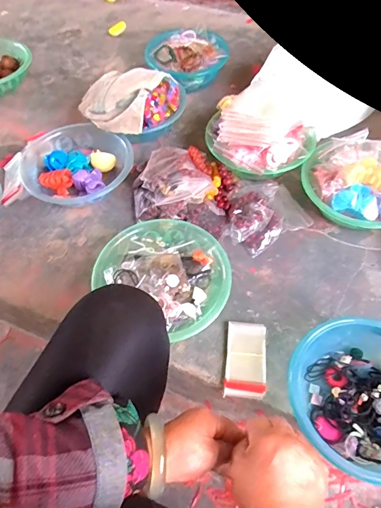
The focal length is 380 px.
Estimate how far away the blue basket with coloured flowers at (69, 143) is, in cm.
86.3
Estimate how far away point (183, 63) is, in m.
1.02
